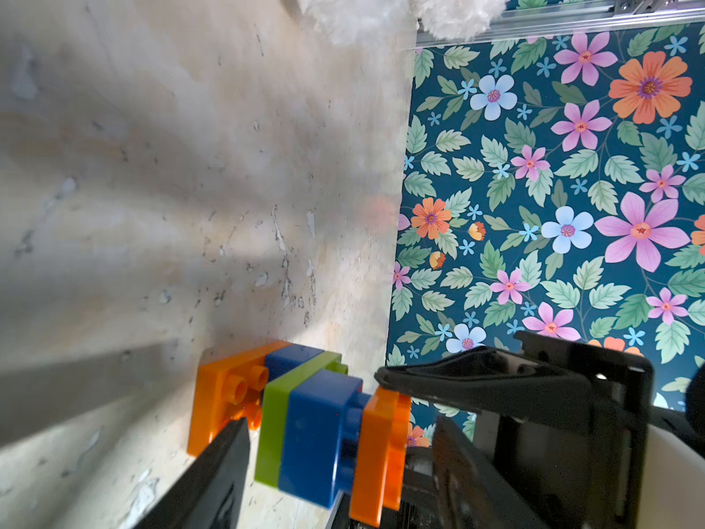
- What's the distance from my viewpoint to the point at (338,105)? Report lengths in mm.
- 229 millimetres, roughly.
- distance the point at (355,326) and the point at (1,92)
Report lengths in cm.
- About 32.3 centimetres.
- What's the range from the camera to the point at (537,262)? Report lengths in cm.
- Its depth is about 64.9 centimetres.
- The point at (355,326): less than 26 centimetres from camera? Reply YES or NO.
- NO
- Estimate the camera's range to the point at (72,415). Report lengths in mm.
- Roughly 72 millimetres from the viewpoint.
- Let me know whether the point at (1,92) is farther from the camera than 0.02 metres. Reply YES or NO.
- YES
